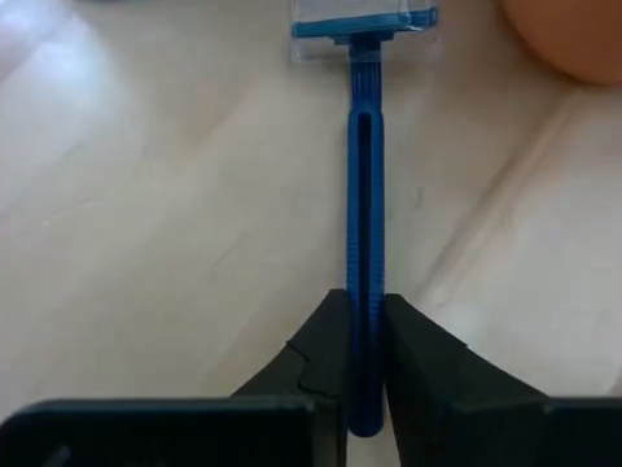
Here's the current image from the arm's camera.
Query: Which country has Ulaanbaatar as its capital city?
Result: Mongolia
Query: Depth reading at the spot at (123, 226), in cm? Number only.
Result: 12.4
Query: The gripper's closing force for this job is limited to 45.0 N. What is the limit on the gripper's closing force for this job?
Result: The closing force is limited to 45.0 N.
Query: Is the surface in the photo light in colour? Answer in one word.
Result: Yes
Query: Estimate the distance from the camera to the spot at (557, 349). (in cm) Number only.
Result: 10.9
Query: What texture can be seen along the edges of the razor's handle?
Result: Small ridges
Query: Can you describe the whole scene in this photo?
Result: A blue razor with a clear cover over its head lies on a pale surface, with its handle end between two dark gripper fingers. Part of a rounded orange object shows in the top right corner.
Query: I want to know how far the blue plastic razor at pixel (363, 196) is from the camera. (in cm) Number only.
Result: 10.7
